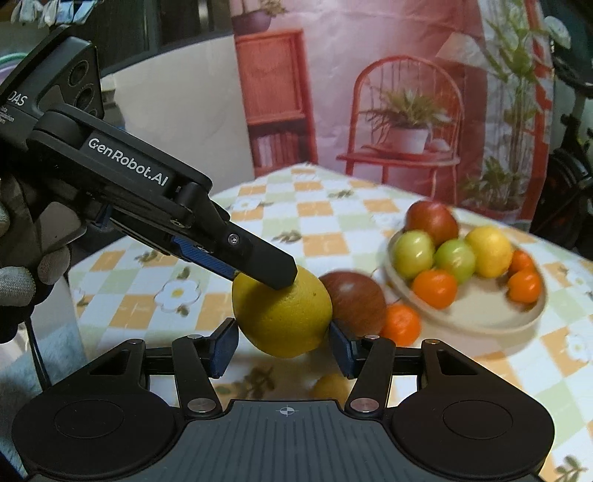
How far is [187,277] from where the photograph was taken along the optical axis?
322mm

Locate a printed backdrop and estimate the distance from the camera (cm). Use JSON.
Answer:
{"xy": [389, 93], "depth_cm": 71.9}

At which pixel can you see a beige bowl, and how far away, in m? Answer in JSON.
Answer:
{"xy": [478, 315], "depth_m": 0.215}

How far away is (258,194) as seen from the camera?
0.52m

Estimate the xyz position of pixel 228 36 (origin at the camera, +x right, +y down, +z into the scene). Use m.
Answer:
(-0.233, -0.932, 0.861)

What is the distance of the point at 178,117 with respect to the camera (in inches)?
42.16

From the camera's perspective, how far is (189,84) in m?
0.98

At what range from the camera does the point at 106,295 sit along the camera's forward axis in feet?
1.00

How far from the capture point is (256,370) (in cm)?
20.7

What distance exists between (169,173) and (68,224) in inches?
3.07

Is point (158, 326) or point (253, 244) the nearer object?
point (253, 244)

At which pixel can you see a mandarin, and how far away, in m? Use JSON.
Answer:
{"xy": [402, 324], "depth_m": 0.198}

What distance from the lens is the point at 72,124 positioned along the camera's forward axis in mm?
73

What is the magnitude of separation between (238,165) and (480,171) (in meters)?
1.03

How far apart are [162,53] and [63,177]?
127.8 cm

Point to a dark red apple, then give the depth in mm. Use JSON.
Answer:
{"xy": [356, 302], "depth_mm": 179}

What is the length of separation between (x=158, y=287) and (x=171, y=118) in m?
1.08

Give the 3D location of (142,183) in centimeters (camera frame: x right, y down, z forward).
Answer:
(-5.1, -2.7, 8.7)

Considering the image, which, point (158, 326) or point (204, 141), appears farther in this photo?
point (204, 141)

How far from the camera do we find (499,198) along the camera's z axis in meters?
0.87

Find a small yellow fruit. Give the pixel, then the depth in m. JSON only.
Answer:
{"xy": [332, 386], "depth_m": 0.172}

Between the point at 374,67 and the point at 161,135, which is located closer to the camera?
the point at 374,67
